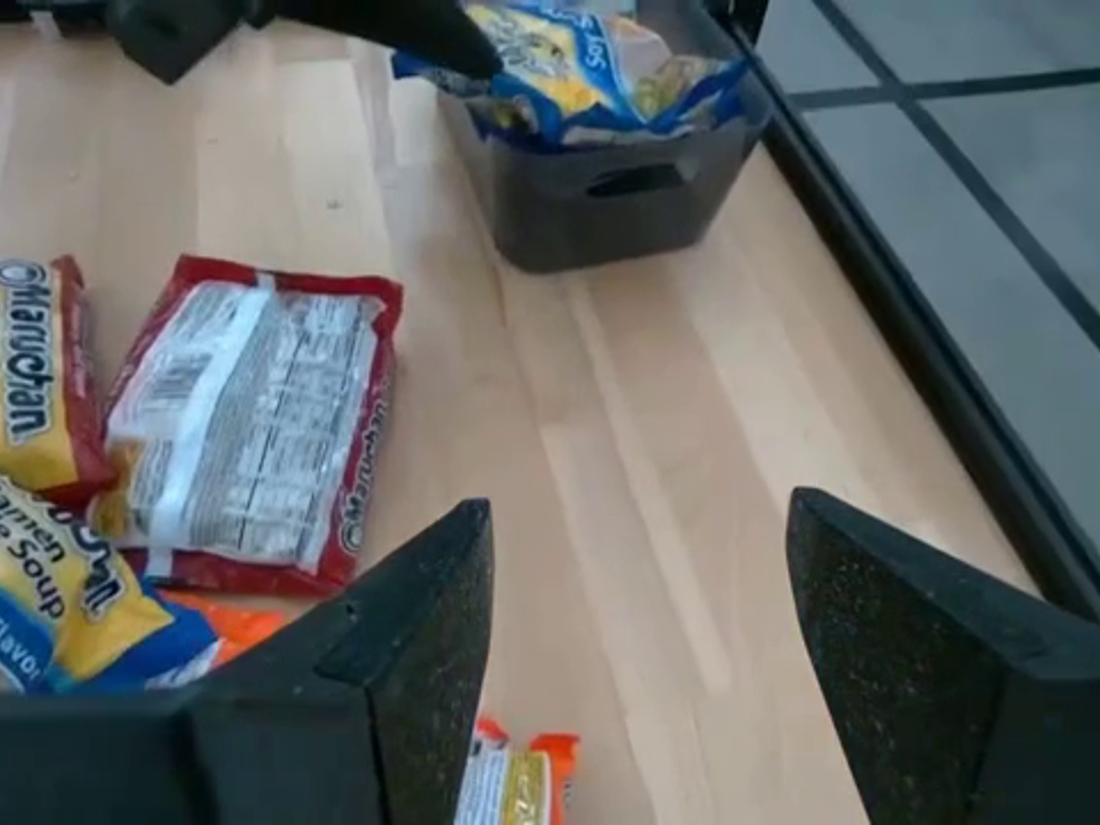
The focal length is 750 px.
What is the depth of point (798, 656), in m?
0.293
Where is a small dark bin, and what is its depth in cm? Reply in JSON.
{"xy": [601, 170], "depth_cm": 33.6}
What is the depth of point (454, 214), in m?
0.407
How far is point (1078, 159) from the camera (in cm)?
190.3
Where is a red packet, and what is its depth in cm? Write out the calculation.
Pixel: (257, 425)
Opposite edges: (109, 410), (378, 444)
Size in pixels = sqrt((378 - 109)**2 + (444 - 410)**2) = 271 px
True size ~ 10.5 cm
Depth = focal length * true size / size in pixels = 750 * 10.5 / 271 = 29.1 cm
